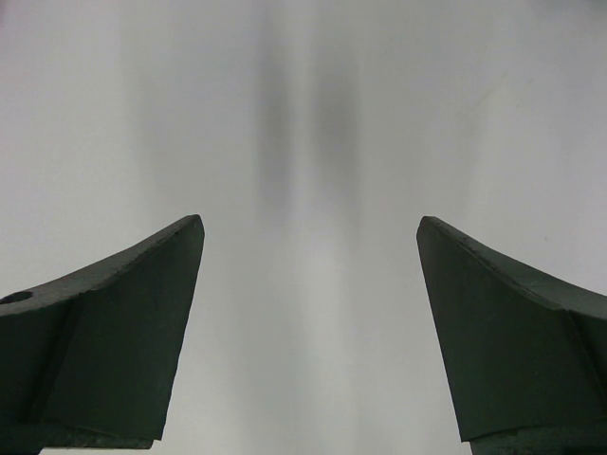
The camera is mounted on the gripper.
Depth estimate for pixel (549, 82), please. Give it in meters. 0.283 m
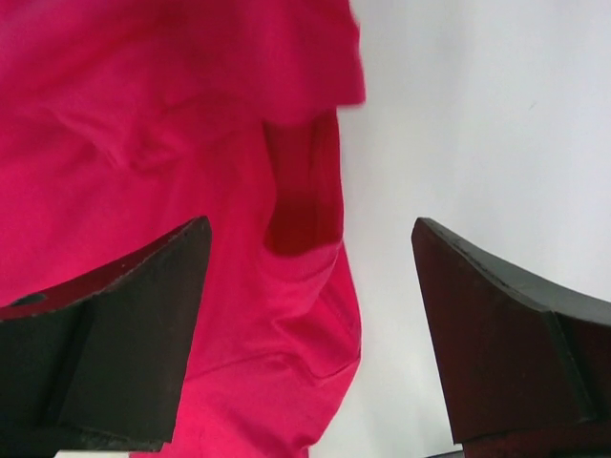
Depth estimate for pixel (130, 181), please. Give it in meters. 0.230 m
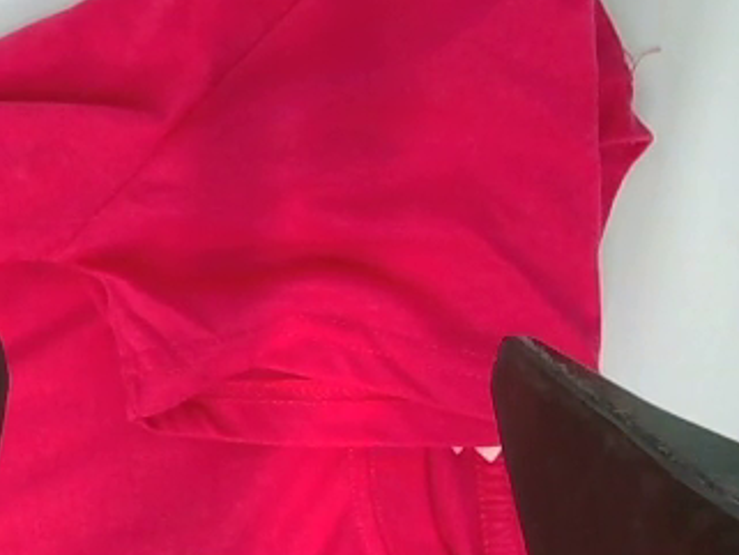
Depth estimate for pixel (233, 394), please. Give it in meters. 0.287 m
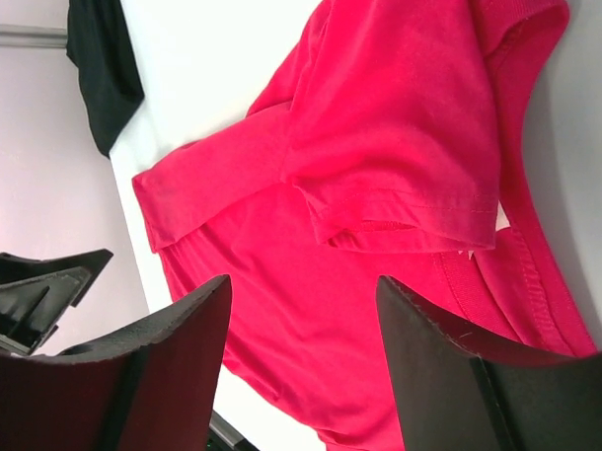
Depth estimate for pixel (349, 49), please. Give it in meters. 0.178 m
